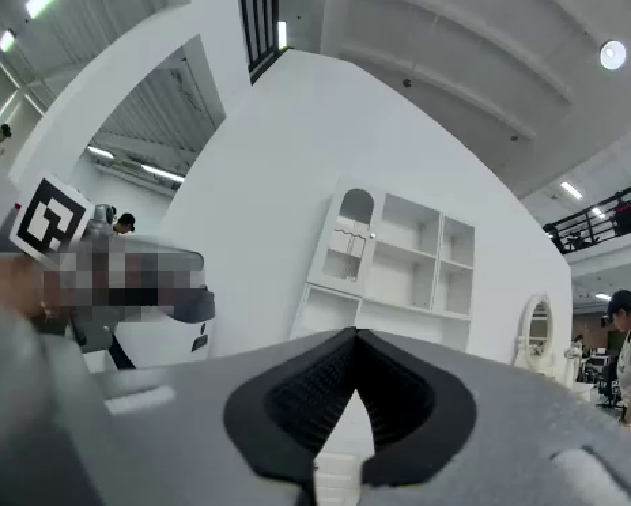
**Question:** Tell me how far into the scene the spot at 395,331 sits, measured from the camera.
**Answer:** 3.9 ft

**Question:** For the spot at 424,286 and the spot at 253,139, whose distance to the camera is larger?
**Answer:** The spot at 253,139

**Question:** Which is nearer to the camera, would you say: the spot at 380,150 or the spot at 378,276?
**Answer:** The spot at 378,276

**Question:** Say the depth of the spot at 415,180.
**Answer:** 4.6 ft

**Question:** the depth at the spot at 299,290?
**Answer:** 4.0 ft

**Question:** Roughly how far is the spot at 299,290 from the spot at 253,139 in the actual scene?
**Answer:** 3.9 ft

